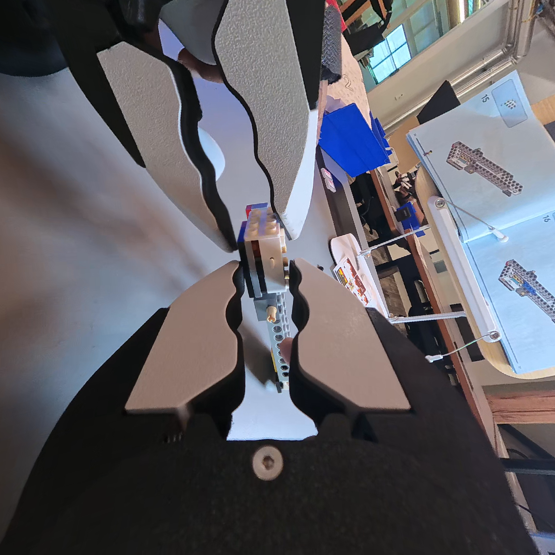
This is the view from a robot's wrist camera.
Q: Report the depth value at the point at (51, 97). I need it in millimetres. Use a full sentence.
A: The distance from the camera to the point at (51, 97) is 149 mm.
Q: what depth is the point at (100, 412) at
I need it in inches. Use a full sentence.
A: In this image, the depth of the point at (100, 412) is roughly 2.4 in.
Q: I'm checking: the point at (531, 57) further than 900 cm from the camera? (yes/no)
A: no
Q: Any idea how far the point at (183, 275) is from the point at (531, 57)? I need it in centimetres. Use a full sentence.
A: Going straight from the point at (183, 275) to the point at (531, 57) covers 586.8 cm.
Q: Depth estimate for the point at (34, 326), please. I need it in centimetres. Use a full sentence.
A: The point at (34, 326) has a depth from the camera of 11.0 cm.
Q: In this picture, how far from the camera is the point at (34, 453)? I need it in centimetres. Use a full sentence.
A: The point at (34, 453) lies at roughly 9.9 cm from the camera.
